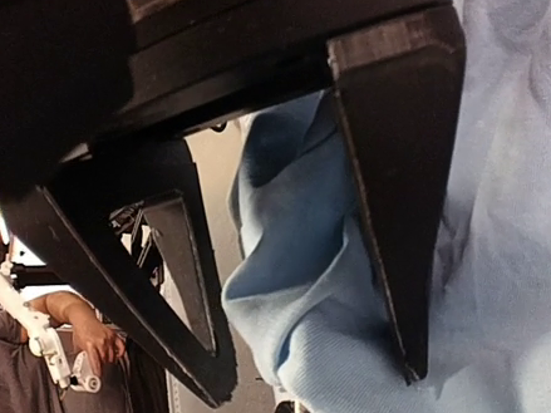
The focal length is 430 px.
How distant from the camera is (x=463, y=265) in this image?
102 mm

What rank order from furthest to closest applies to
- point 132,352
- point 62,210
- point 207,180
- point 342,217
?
point 132,352, point 207,180, point 342,217, point 62,210

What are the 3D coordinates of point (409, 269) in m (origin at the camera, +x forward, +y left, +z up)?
(0.074, -0.024, -0.011)

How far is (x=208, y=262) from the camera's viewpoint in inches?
4.94

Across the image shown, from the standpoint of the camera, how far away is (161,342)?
0.310 feet

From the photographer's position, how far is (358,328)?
91 millimetres

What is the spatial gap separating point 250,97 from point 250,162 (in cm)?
1.7

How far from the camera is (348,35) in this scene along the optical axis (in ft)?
0.180

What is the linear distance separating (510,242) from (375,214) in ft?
0.162

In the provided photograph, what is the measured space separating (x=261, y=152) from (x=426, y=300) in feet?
0.193

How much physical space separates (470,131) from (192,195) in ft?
0.273

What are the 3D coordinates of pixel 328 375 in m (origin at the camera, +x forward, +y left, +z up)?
(0.082, -0.010, -0.034)

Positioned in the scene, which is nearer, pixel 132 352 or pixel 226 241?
pixel 226 241

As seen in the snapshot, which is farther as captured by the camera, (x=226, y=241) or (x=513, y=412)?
(x=226, y=241)

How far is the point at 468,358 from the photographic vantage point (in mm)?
93

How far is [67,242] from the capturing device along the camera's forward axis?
8.1 cm

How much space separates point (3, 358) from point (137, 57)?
0.971 m

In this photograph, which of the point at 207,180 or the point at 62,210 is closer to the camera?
the point at 62,210

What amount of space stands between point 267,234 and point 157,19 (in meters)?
0.055

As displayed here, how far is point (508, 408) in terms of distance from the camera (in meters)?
0.085

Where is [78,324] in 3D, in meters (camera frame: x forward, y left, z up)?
(0.842, 0.427, -0.253)

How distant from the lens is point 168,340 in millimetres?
97

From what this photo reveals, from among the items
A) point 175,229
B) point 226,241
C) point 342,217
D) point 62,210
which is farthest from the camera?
point 226,241
